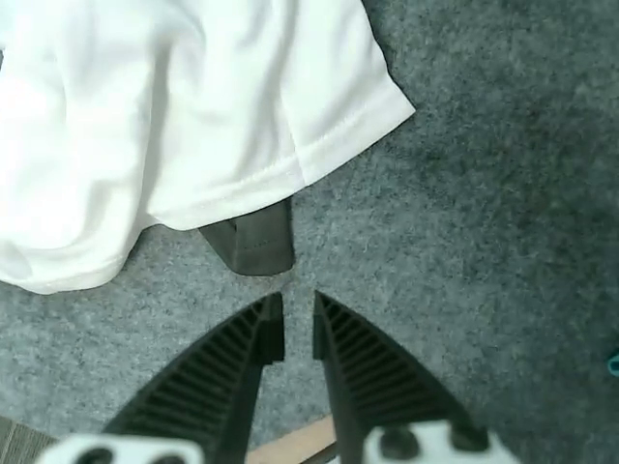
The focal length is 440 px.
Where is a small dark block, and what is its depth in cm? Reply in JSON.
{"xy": [252, 243], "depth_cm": 22.4}
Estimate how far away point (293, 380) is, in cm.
24.9
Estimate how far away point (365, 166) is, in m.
0.225
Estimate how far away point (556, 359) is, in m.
0.241
